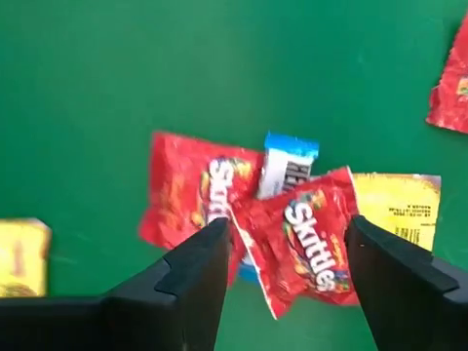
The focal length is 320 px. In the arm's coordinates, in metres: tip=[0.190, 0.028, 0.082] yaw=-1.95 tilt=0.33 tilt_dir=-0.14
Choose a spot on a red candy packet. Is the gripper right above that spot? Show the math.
Red candy packet: pixel (292, 223)
Where the gripper would land: (290, 203)
Offset right in the image ~ 0.001 m
Offset up in the image ~ -0.011 m
Image right, in the arm's axes = (cos(yaw), sin(yaw)) = (cos(-1.95), sin(-1.95)) = (-0.370, -0.929)
Image up, in the arm's axes = (-sin(yaw), cos(yaw)) = (0.929, -0.370)
Move = offset right * image right + offset up * image up = 0.001 * (-0.370, -0.929) + (-0.011) * (0.929, -0.370) = (-0.011, 0.003) m
Target = tip + move = (0.190, 0.028) + (-0.011, 0.003) = (0.179, 0.031) m
Distance to move = sqrt((-0.011)**2 + 0.003**2) = 0.011 m
Lined up (within 0.02 m)? 0.011 < 0.02, so yes
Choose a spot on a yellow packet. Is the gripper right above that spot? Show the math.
Yellow packet: pixel (397, 196)
Where the gripper would land: (290, 203)
Offset right in the image ~ 0.065 m
Offset up in the image ~ 0.003 m
Image right, in the arm's axes = (cos(yaw), sin(yaw)) = (cos(-1.95), sin(-1.95)) = (-0.370, -0.929)
Image up, in the arm's axes = (-sin(yaw), cos(yaw)) = (0.929, -0.370)
Move = offset right * image right + offset up * image up = 0.065 * (-0.370, -0.929) + 0.003 * (0.929, -0.370) = (-0.021, -0.061) m
Target = tip + move = (0.190, 0.028) + (-0.021, -0.061) = (0.169, -0.033) m
Distance to move = sqrt((-0.021)**2 + (-0.061)**2) = 0.065 m
Lined up (within 0.02 m)? 0.065 >= 0.02, so no
